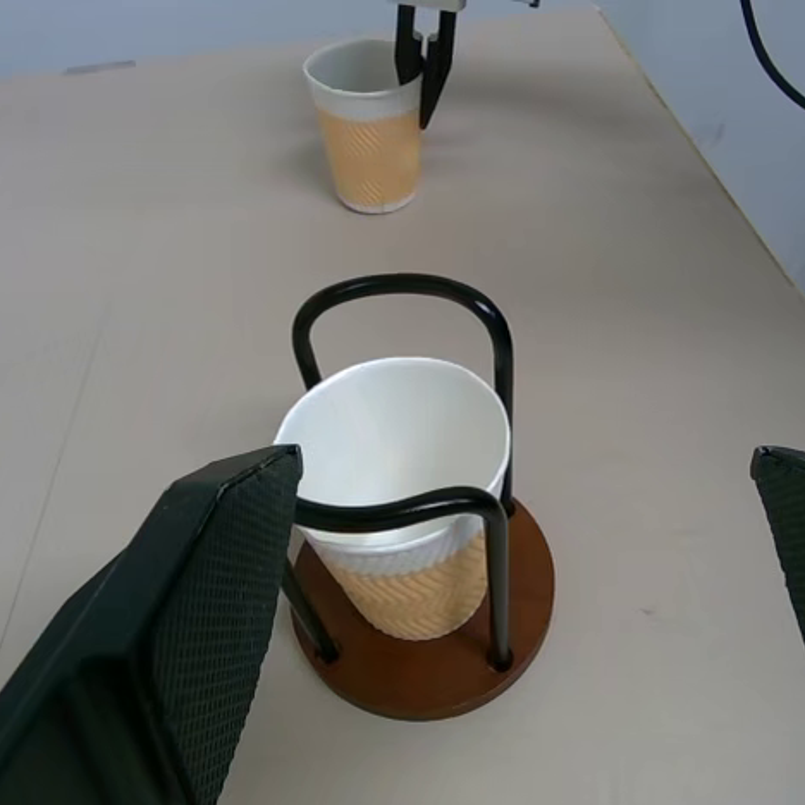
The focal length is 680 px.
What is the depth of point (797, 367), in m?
0.329
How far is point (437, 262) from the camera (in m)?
0.396
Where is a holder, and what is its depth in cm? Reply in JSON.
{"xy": [442, 678], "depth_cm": 23.1}
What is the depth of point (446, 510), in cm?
15.8
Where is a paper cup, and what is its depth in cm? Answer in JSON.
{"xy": [367, 112], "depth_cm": 37.5}
